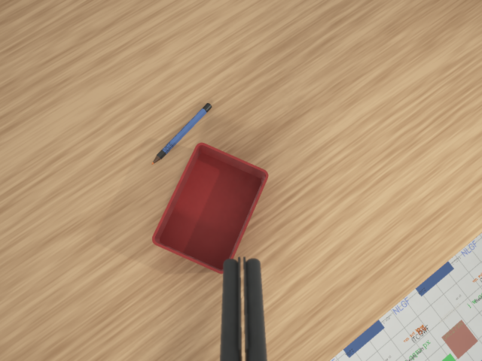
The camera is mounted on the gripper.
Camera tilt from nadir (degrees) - 11°
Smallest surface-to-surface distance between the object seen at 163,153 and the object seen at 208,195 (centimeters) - 2.8 centimetres
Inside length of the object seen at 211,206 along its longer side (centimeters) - 12.6 centimetres
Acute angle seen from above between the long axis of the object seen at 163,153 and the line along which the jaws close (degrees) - 48°
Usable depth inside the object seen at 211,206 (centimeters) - 4.0 centimetres
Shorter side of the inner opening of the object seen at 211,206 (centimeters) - 8.8 centimetres
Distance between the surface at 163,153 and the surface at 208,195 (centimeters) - 7.9 centimetres
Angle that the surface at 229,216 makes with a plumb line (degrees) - 90°
